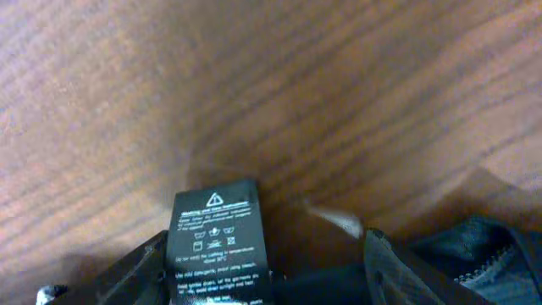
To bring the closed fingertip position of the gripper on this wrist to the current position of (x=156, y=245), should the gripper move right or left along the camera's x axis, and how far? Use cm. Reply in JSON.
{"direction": "left", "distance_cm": 3.3}

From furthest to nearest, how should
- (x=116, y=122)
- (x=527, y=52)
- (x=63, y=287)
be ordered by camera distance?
(x=63, y=287), (x=116, y=122), (x=527, y=52)

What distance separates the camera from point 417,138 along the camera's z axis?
0.086 meters

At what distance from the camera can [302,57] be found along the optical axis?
0.086 metres

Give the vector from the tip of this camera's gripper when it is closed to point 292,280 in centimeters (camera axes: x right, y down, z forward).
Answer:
(0.9, 1.3, 0.7)

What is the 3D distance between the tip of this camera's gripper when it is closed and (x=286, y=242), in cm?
0.9

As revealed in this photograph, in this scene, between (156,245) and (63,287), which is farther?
(63,287)

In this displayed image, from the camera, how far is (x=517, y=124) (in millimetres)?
81

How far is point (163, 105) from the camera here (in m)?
0.095

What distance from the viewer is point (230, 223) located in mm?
84

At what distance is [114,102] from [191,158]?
0.113 ft

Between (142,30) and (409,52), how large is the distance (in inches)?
3.34

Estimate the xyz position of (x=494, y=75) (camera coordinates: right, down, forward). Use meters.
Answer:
(0.066, -0.022, 0.079)

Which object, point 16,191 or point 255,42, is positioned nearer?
point 255,42

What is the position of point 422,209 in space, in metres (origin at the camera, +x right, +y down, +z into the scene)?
(0.051, 0.019, 0.091)

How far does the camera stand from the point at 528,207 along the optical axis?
0.281ft

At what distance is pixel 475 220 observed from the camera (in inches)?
3.44

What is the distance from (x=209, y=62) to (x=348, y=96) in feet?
0.151

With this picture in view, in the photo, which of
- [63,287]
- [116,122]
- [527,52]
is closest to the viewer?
[527,52]

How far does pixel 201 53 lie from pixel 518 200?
11.1cm

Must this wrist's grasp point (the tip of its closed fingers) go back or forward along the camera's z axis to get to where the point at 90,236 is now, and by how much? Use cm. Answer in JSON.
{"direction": "forward", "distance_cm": 1.9}

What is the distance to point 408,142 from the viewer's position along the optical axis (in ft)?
0.284

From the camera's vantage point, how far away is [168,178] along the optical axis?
3.99 inches

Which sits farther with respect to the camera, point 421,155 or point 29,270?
point 29,270

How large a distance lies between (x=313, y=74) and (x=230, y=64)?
2.7 centimetres

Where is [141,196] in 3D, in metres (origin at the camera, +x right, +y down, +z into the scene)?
(-0.049, 0.017, 0.105)
